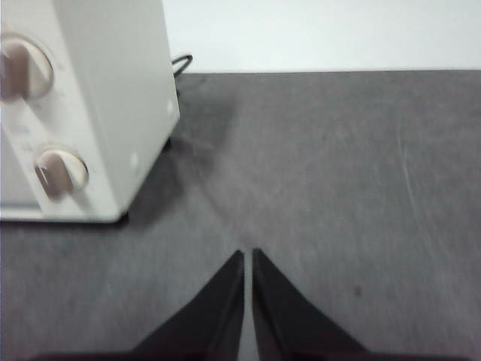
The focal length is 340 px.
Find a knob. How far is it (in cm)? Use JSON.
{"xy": [62, 174], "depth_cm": 23.8}
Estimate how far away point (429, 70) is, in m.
0.662
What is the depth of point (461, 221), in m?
0.302
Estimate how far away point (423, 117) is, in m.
0.484
